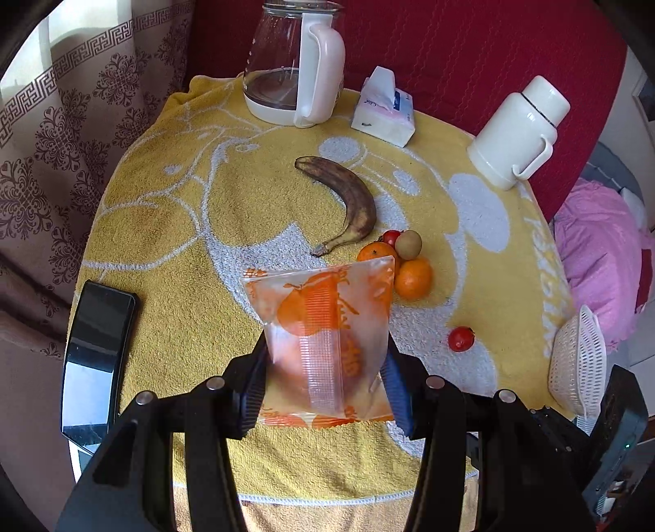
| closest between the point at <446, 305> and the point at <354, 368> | The point at <354, 368>. |
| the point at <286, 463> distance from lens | 0.160 m. |
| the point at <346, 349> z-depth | 0.095 m. |
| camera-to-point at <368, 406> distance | 0.101 m. |
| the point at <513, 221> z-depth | 0.356 m. |
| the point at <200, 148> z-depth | 0.264 m. |
